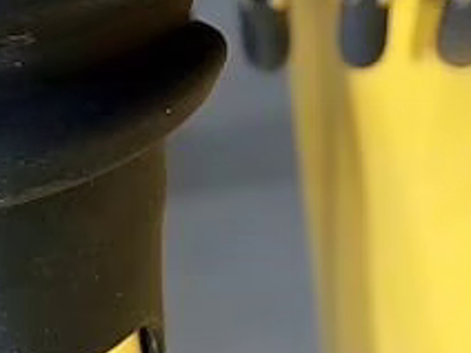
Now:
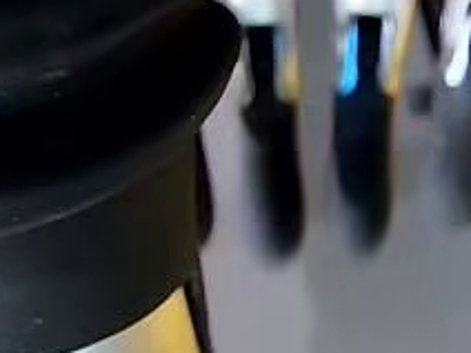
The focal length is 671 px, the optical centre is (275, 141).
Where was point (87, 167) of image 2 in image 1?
on the gripper
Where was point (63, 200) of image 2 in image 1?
on the gripper
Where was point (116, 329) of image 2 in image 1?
on the gripper
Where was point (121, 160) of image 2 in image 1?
on the gripper
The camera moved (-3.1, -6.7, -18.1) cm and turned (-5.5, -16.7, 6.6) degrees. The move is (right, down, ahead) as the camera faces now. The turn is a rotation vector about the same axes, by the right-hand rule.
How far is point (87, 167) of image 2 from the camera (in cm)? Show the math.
Same point in image 1: it moves with the camera, so can't triangulate
Depth ≈ 6.3 cm
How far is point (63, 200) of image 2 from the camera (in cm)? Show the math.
Same point in image 1: it moves with the camera, so can't triangulate
Depth ≈ 6.2 cm
